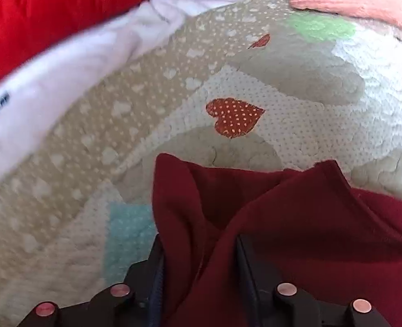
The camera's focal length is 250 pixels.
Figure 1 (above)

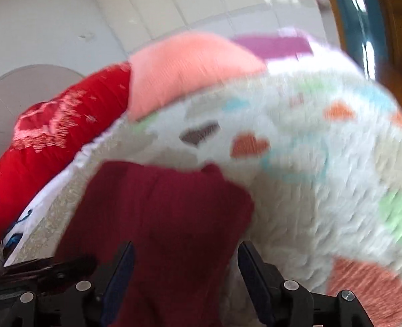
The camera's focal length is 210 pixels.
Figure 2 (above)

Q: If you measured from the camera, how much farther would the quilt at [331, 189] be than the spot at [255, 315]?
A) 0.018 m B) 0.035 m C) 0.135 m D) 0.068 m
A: D) 0.068 m
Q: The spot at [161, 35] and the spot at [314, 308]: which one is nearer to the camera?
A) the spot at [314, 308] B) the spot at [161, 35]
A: A) the spot at [314, 308]
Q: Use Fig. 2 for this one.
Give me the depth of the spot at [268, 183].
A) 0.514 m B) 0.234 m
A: B) 0.234 m
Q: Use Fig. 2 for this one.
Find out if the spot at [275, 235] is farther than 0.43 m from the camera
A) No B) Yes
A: A) No
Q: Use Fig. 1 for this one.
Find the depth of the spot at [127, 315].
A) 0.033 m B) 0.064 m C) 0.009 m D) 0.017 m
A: B) 0.064 m
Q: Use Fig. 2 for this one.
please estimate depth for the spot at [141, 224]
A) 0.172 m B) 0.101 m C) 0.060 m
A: A) 0.172 m
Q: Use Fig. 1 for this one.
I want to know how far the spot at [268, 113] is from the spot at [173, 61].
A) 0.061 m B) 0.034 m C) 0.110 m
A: C) 0.110 m
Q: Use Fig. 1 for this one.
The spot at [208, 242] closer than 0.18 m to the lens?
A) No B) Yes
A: B) Yes
